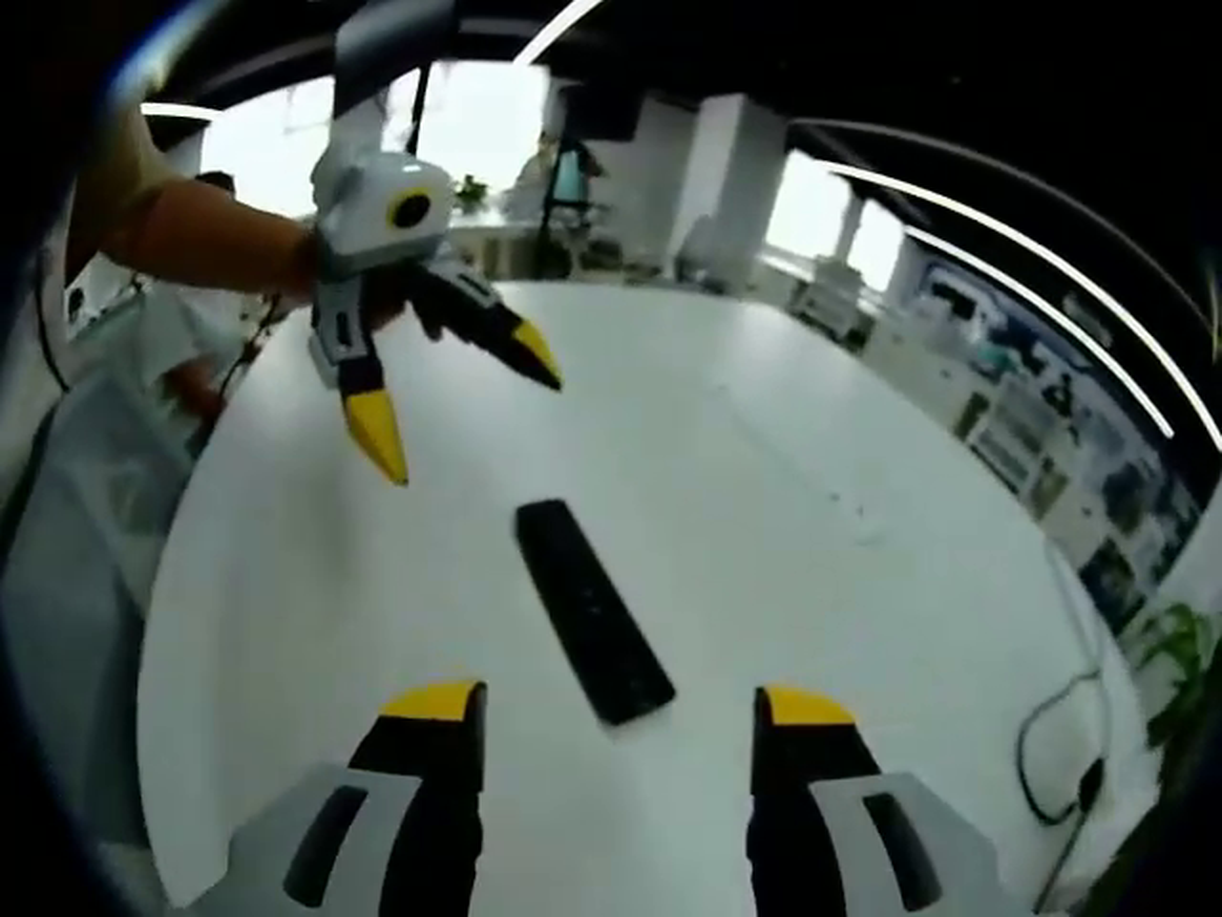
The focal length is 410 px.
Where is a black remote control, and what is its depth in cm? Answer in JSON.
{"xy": [621, 677], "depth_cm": 18.6}
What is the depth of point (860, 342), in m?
2.281
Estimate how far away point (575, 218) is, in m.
1.807
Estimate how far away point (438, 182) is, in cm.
15.6
